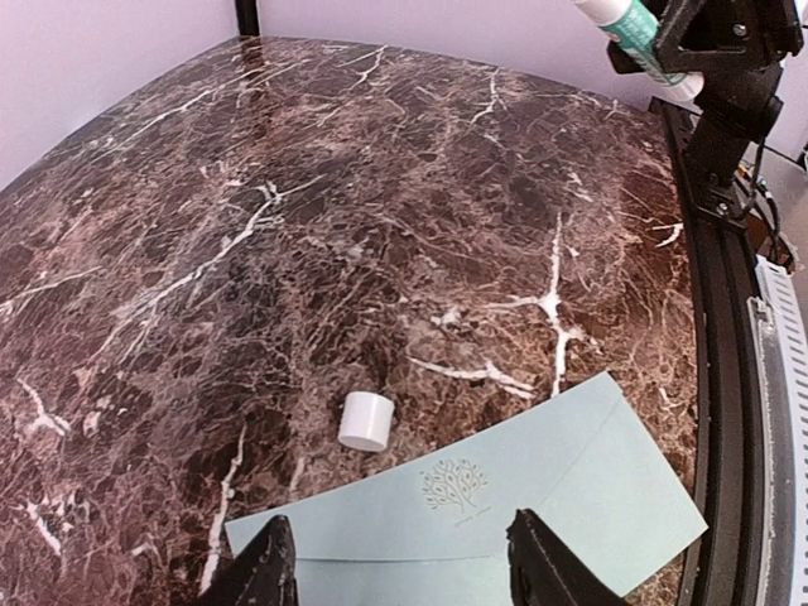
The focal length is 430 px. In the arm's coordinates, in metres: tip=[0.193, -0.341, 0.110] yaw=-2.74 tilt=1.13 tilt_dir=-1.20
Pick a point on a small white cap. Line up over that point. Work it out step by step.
Small white cap: at (369, 410)
Going straight down, the gripper lands at: (390, 571)
Error right in the picture: about -0.011 m
Error up in the picture: about 0.071 m
Picture right, in the arm's axes = (cos(yaw), sin(yaw)) = (cos(-2.74), sin(-2.74)) = (-0.920, -0.391)
Picture up, in the arm's axes = (-sin(yaw), cos(yaw)) = (0.391, -0.920)
Move = error right * picture right + error up * picture up = -0.011 * (-0.920, -0.391) + 0.071 * (0.391, -0.920) = (0.038, -0.061) m
New position = tip + move = (0.193, -0.341) + (0.038, -0.061) = (0.231, -0.402) m
Distance to move = sqrt(0.038^2 + (-0.061)^2) = 0.072 m
Lined up before the move (within 0.02 m)? 0.072 >= 0.02, so no
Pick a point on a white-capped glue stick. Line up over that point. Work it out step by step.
White-capped glue stick: at (626, 22)
Going straight down, the gripper lands at: (390, 571)
Error right in the picture: about 0.093 m
Error up in the picture: about 0.160 m
Picture right, in the arm's axes = (cos(yaw), sin(yaw)) = (cos(-2.74), sin(-2.74)) = (-0.920, -0.391)
Picture up, in the arm's axes = (-sin(yaw), cos(yaw)) = (0.391, -0.920)
Move = error right * picture right + error up * picture up = 0.093 * (-0.920, -0.391) + 0.160 * (0.391, -0.920) = (-0.023, -0.184) m
New position = tip + move = (0.193, -0.341) + (-0.023, -0.184) = (0.170, -0.525) m
Distance to move = sqrt((-0.023)^2 + (-0.184)^2) = 0.185 m
Lined up before the move (within 0.02 m)? 0.185 >= 0.02, so no
